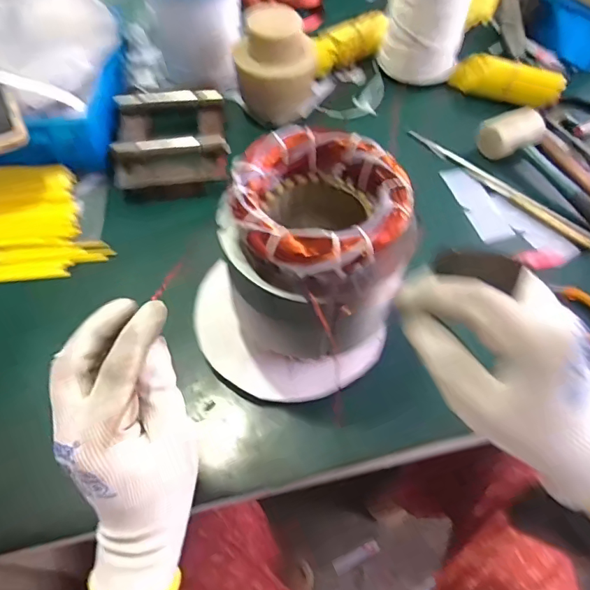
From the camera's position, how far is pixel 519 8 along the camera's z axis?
0.78 m

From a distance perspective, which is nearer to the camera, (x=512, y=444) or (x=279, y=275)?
(x=512, y=444)

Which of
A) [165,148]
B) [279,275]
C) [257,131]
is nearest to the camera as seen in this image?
[279,275]

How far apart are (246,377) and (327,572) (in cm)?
90.4

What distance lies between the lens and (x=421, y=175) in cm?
65.9

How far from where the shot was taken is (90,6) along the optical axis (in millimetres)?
566

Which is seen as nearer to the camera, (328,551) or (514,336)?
(514,336)

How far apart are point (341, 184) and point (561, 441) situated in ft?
0.85

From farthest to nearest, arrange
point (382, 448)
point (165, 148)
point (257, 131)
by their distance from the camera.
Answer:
1. point (257, 131)
2. point (165, 148)
3. point (382, 448)

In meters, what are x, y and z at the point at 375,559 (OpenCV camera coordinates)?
(0.183, 0.598, 1.063)

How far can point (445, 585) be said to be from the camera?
0.59 m

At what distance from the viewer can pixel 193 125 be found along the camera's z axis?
0.63m

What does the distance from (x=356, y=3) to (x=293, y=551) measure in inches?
49.13

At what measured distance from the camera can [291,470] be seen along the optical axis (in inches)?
17.38

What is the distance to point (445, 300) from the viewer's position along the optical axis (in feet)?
0.76

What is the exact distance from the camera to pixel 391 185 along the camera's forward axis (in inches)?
13.92

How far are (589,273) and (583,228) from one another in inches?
2.43

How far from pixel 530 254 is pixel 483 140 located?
0.18 meters

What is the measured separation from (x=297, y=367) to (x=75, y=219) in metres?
0.32

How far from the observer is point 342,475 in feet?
1.45

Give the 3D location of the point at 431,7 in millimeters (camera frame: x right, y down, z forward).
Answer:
(190, -400, 654)

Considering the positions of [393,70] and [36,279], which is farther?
[393,70]

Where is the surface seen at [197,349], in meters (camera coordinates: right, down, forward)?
(-0.096, 0.054, 0.465)
